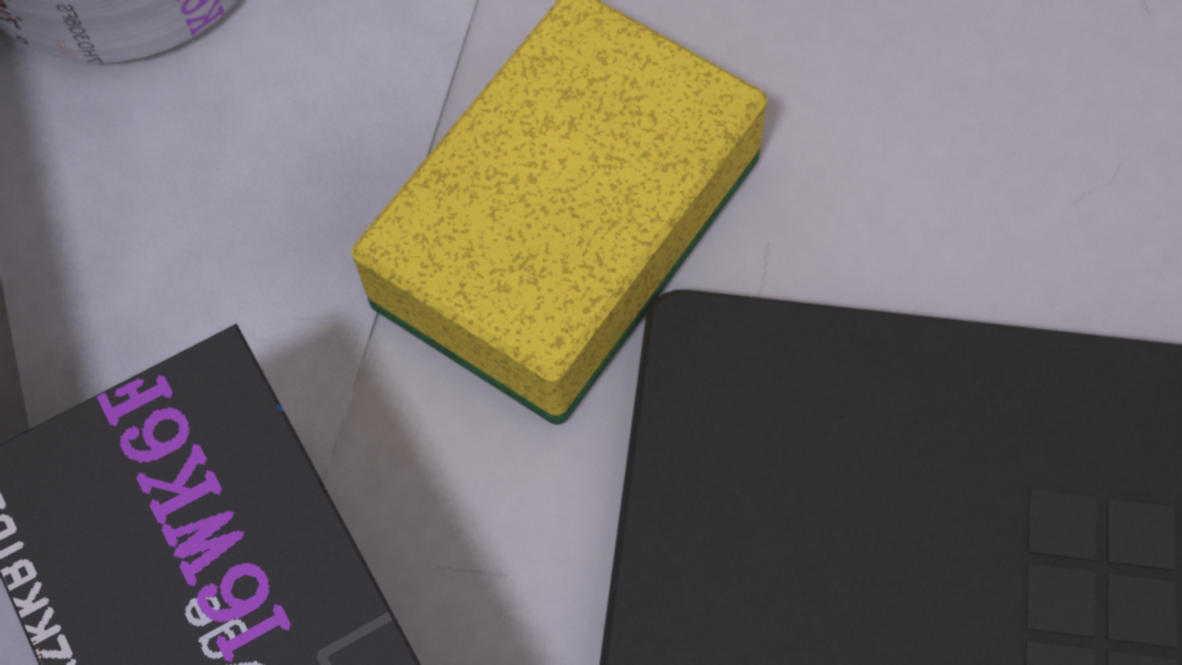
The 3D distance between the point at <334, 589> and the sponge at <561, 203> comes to 0.123m.
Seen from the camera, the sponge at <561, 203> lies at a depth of 0.407m.
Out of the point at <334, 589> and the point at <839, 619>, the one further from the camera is the point at <839, 619>.
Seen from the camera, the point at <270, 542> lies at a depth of 0.335m.
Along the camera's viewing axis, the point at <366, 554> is 0.407m out.
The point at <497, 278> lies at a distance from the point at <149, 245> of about 0.108m.
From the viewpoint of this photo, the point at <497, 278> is 0.399m away.
